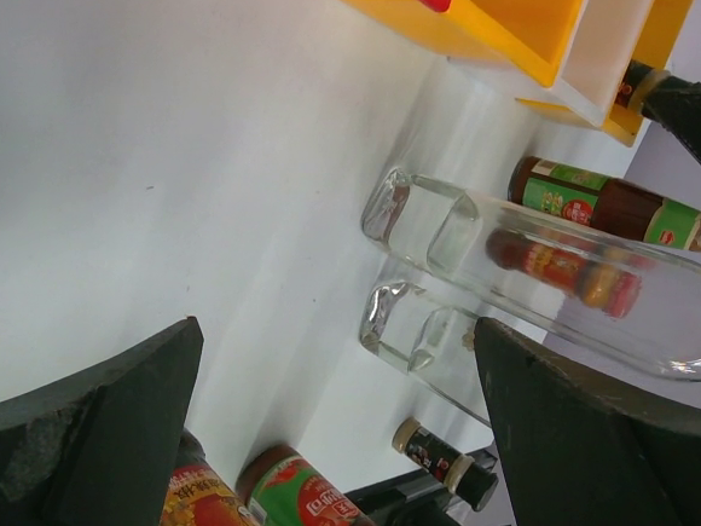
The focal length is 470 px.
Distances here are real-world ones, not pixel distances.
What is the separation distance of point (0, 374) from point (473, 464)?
414 mm

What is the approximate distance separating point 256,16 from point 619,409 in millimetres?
206

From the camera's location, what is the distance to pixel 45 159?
168 mm

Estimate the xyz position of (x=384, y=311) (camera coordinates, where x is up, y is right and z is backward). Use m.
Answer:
(-0.037, 0.026, -0.364)

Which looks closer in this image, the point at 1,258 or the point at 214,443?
the point at 1,258

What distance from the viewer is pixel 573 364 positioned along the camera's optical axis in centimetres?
10.2

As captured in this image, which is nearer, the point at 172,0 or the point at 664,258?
the point at 172,0

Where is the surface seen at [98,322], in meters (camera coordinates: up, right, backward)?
(-0.026, -0.112, -0.206)

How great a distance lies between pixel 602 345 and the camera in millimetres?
247

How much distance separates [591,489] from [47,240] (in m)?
0.192

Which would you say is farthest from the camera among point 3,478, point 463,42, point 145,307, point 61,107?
point 463,42

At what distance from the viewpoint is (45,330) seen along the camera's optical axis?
19.0cm

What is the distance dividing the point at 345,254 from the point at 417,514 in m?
0.474

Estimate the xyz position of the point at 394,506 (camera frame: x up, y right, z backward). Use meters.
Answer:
(-0.299, 0.054, -0.573)

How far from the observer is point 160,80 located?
188 millimetres

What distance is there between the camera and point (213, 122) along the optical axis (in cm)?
21.2

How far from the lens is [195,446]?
23.8 cm

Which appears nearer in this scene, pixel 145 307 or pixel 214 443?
pixel 145 307

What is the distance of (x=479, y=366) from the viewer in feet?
0.470

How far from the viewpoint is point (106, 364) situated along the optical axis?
104mm

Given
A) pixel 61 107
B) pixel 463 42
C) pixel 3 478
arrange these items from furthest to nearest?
pixel 463 42 > pixel 61 107 > pixel 3 478

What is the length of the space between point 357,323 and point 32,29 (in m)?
0.268

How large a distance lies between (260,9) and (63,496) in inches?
7.94
